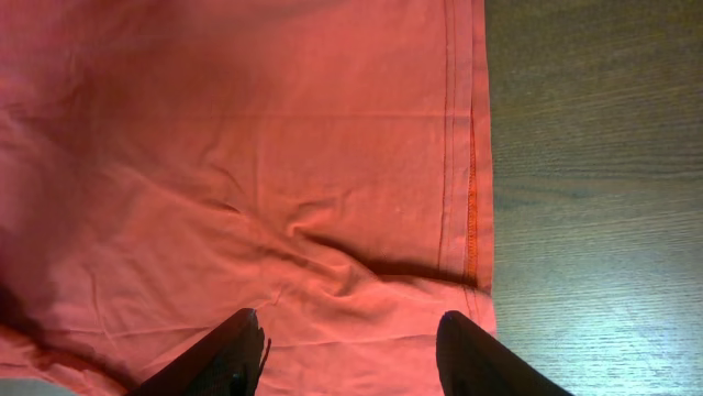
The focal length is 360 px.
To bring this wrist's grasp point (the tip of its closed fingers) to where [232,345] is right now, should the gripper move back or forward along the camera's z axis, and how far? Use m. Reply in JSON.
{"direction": "back", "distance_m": 0.020}

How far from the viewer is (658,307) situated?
0.25 metres

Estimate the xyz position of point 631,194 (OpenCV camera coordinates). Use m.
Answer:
(0.201, -0.002, 0.251)

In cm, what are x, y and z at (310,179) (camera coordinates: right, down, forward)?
(-3.1, -1.4, 29.6)

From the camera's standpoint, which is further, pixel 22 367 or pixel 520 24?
pixel 22 367

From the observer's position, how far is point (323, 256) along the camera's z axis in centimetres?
29.7

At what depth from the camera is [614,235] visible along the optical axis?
0.26m

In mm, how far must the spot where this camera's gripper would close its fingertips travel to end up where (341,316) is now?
214

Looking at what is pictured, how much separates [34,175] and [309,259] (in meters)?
0.30

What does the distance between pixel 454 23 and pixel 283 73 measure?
0.453ft

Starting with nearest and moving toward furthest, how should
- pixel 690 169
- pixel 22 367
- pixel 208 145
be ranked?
pixel 690 169 < pixel 208 145 < pixel 22 367

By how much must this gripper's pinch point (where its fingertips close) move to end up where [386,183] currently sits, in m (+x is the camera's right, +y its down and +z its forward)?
(0.030, -0.046, 0.189)

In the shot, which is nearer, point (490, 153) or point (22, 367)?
point (490, 153)

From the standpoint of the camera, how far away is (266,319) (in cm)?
31.5

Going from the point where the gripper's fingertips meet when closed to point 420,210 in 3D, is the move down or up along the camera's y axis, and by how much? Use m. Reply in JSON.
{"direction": "up", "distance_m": 0.024}

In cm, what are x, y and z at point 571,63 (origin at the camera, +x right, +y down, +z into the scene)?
(16.0, -9.5, 25.2)

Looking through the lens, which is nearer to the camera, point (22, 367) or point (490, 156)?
point (490, 156)

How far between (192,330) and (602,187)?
36.2 centimetres

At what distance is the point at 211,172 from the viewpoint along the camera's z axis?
1.033ft

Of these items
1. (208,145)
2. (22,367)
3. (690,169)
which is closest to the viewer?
(690,169)

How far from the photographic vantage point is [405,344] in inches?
11.42

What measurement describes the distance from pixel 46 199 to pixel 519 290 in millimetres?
447

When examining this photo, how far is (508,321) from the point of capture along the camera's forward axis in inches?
10.81

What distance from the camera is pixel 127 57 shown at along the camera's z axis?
0.32m

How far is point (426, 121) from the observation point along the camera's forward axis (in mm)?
274

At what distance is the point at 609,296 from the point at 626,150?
0.11 meters

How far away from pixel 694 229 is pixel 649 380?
11.3cm
